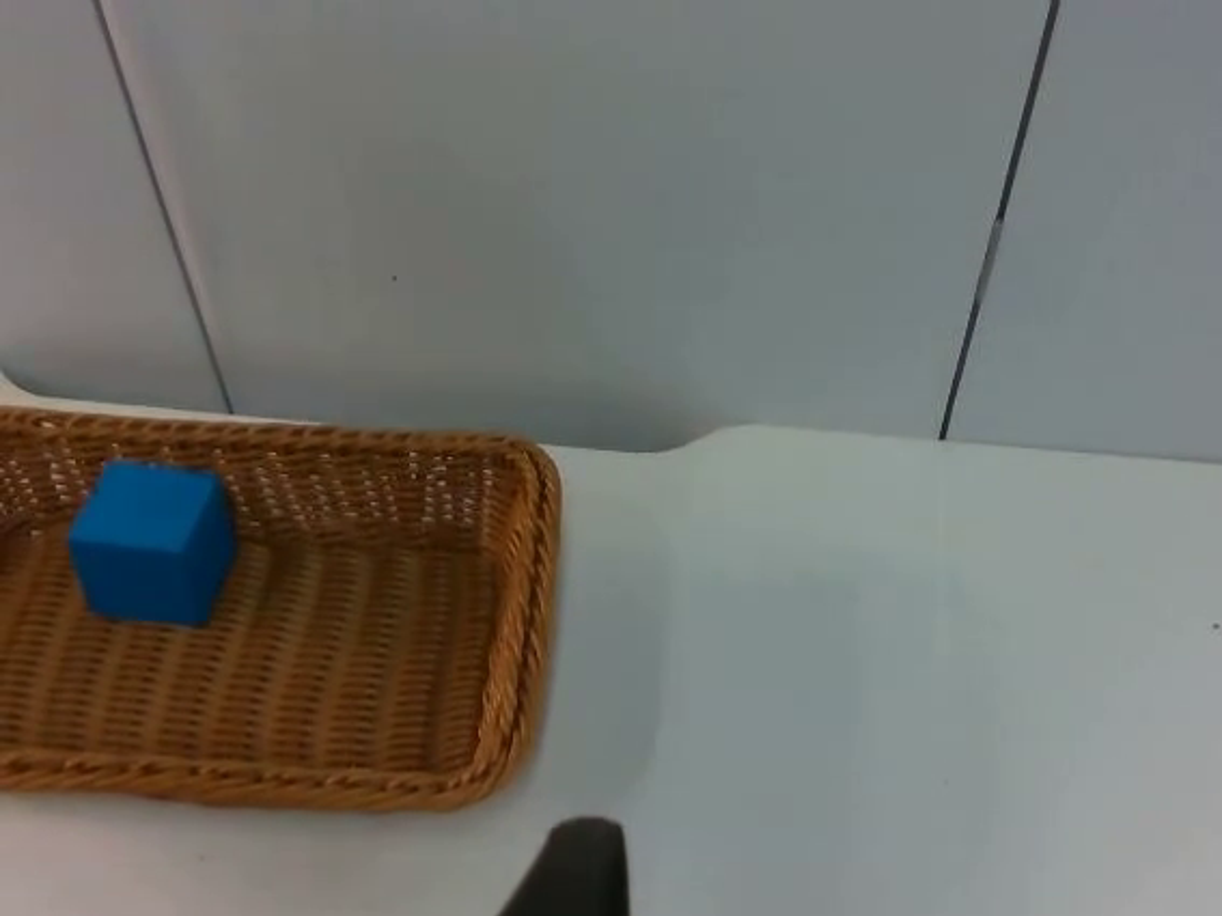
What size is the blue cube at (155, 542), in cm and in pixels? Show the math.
Actual span ≈ 7.2 cm
Edges: (69, 534), (232, 550)
Span in the image = √((232 − 69)² + (550 − 534)²) = 164 px
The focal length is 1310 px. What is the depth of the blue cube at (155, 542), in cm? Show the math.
Depth = focal length × actual span ÷ span in the image = 1310 × 7.2 ÷ 164 = 57.5 cm
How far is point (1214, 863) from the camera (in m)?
0.558
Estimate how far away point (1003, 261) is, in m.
0.623
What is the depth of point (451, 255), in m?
0.657
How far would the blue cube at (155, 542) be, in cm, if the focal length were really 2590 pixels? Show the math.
Depth = focal length × actual span ÷ span in the image = 2590 × 7.2 ÷ 164 = 113.7 cm
